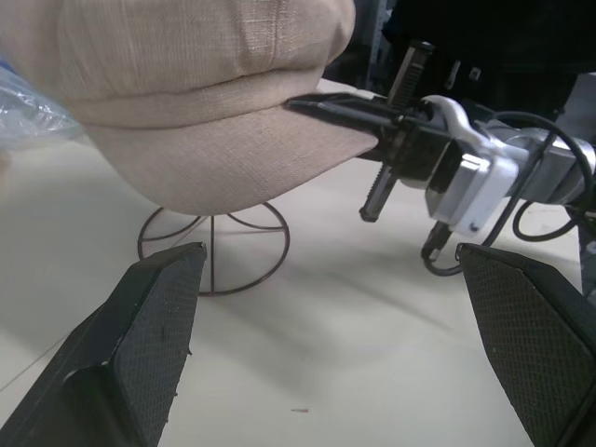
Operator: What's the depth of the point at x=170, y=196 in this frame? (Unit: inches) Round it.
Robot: 8 in
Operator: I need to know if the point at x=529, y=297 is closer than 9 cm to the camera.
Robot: yes
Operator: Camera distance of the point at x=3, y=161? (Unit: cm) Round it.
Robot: 45 cm
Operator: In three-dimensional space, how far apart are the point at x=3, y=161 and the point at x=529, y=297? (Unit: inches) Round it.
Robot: 22 in
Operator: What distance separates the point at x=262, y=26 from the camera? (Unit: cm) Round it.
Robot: 16 cm
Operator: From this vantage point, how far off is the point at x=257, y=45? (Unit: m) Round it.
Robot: 0.17 m
